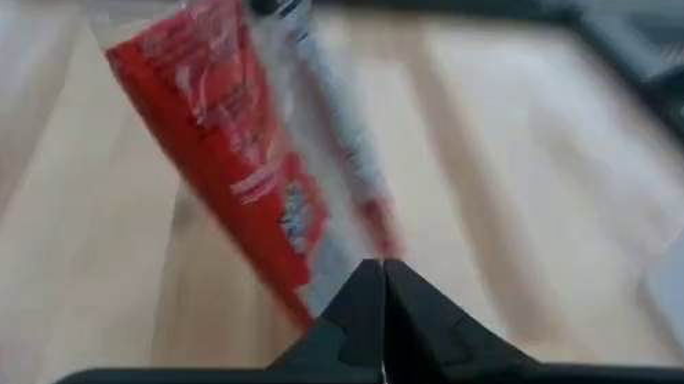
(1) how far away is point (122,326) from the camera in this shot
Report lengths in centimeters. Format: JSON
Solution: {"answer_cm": 20.0}
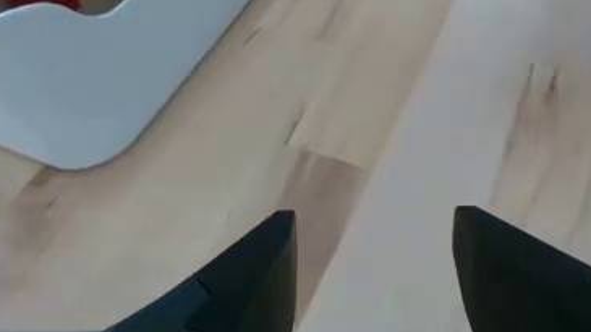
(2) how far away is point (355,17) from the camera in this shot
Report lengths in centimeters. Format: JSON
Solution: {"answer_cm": 26.0}
